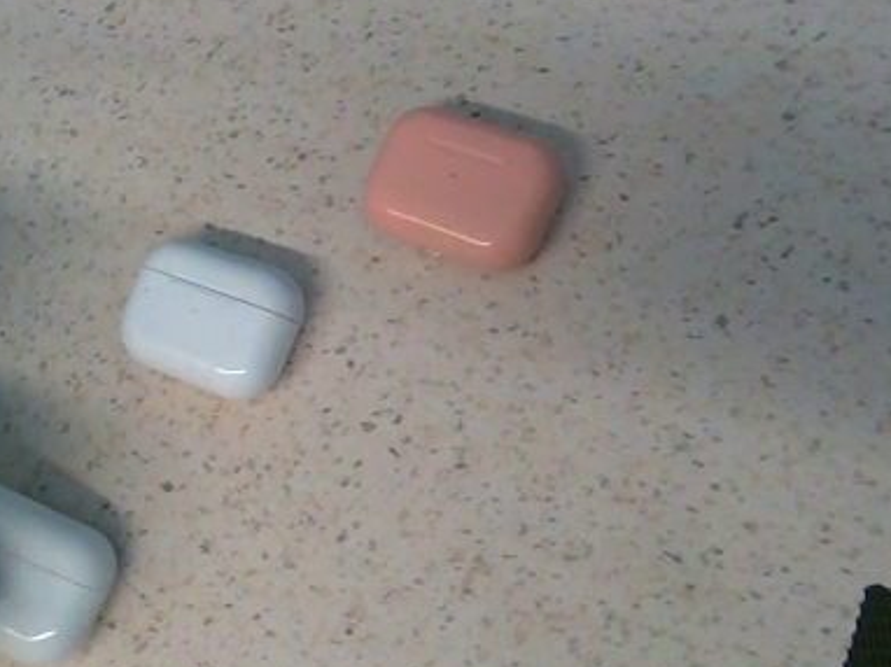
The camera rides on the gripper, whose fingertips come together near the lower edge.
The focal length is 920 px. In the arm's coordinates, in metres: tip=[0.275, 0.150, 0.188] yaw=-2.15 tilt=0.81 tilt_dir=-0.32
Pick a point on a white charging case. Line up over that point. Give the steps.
White charging case: pixel (213, 316)
Spot straight below the gripper: (567, 608)
Error right in the picture ≈ -0.102 m
Error up in the picture ≈ 0.088 m
Picture right, in the arm's axes = (cos(yaw), sin(yaw)) = (cos(-2.15), sin(-2.15)) = (-0.547, -0.837)
Picture up, in the arm's axes = (-sin(yaw), cos(yaw)) = (0.837, -0.547)
Move = error right × picture right + error up × picture up = -0.102 × (-0.547, -0.837) + 0.088 × (0.837, -0.547) = (0.129, 0.037) m
Target = tip + move = (0.275, 0.150) + (0.129, 0.037) = (0.404, 0.187) m
Distance to move = √(0.129² + 0.037²) = 0.134 m
Lined up already (within 0.02 m)? 0.134 ≥ 0.02, so no
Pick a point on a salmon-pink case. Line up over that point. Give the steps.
Salmon-pink case: pixel (462, 187)
Spot straight below the gripper: (567, 608)
Error right in the picture ≈ -0.020 m
Error up in the picture ≈ 0.121 m
Picture right, in the arm's axes = (cos(yaw), sin(yaw)) = (cos(-2.15), sin(-2.15)) = (-0.547, -0.837)
Picture up, in the arm's axes = (-sin(yaw), cos(yaw)) = (0.837, -0.547)
Move = error right × picture right + error up × picture up = -0.020 × (-0.547, -0.837) + 0.121 × (0.837, -0.547) = (0.112, -0.049) m
Target = tip + move = (0.275, 0.150) + (0.112, -0.049) = (0.387, 0.101) m
Distance to move = √(0.112² + (-0.049)²) = 0.122 m
Lined up already (within 0.02 m)? 0.122 ≥ 0.02, so no
